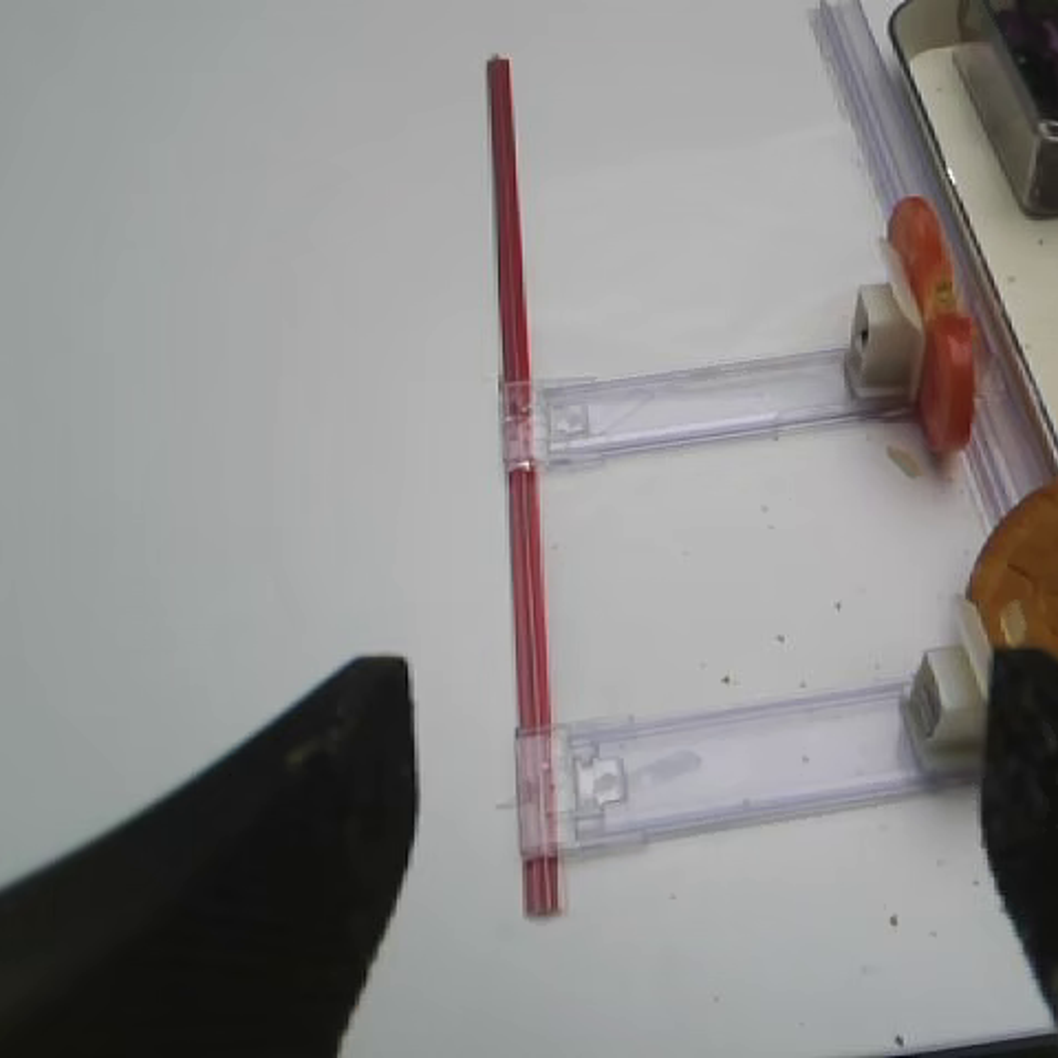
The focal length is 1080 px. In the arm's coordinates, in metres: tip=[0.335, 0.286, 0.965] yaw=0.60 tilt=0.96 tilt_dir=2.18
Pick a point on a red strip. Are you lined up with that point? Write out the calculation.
Red strip: at (525, 527)
Spot straight below the gripper: (704, 1005)
Error right in the image ≈ -0.059 m
Error up in the image ≈ 0.152 m
Image right, in the arm's axes = (cos(yaw), sin(yaw)) = (cos(0.60), sin(0.60)) = (0.825, 0.565)
Image up, in the arm's axes = (-sin(yaw), cos(yaw)) = (-0.565, 0.825)
Move = error right × image right + error up × image up = -0.059 × (0.825, 0.565) + 0.152 × (-0.565, 0.825) = (-0.135, 0.092) m
Goal = tip + move = (0.335, 0.286) + (-0.135, 0.092) = (0.200, 0.378) m
Distance to move = √((-0.135)² + 0.092²) = 0.163 m
Lined up (within 0.02 m)? 0.163 ≥ 0.02, so no
